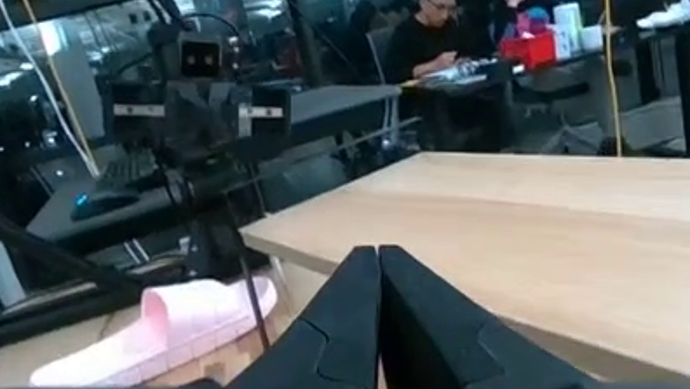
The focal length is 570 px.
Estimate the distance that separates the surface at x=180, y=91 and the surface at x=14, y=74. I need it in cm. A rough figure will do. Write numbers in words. three hundred seventy-nine centimetres
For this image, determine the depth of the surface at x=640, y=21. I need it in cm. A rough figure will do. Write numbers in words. three hundred centimetres
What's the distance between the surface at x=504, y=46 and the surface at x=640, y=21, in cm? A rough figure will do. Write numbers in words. eighty-eight centimetres
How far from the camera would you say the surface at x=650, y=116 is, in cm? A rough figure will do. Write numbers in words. four hundred fifty-two centimetres
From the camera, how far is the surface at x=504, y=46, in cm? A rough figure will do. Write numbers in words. two hundred seventy-two centimetres
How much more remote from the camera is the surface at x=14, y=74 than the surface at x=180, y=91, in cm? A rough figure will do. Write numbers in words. three hundred eleven centimetres
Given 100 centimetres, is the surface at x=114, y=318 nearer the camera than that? yes
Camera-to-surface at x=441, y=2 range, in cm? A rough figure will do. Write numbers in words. three hundred fifty-six centimetres
